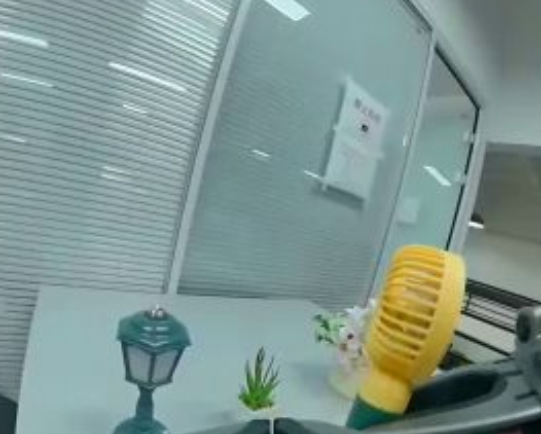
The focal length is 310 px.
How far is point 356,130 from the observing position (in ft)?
4.419

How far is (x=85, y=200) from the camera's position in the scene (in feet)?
2.557

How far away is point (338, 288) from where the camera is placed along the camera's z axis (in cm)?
144.3

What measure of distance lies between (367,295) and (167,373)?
1474 mm

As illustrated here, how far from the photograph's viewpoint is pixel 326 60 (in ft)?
3.971

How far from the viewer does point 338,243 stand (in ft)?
4.564

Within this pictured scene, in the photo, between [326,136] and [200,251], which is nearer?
[200,251]

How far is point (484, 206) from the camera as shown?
3930mm

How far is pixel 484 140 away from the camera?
2260 millimetres

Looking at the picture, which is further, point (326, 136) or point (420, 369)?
point (326, 136)

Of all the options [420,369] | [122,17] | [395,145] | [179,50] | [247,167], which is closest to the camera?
[420,369]

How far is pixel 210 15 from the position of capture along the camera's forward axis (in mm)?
919

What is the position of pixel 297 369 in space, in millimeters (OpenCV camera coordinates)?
(59, 331, 621)

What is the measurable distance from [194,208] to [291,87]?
575mm

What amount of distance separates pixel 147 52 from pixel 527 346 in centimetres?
100.9

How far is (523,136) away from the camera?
2073 mm

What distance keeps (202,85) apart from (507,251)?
4.602 m

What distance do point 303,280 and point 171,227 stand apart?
620 millimetres

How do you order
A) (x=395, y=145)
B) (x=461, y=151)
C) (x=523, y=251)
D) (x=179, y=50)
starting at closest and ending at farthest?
(x=179, y=50) → (x=395, y=145) → (x=461, y=151) → (x=523, y=251)

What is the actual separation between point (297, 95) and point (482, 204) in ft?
13.215

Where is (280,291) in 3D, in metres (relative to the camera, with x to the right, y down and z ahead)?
(0.042, 0.297, 1.224)

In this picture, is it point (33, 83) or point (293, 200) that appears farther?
point (293, 200)

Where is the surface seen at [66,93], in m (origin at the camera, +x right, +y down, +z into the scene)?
(-0.521, -0.338, 0.720)
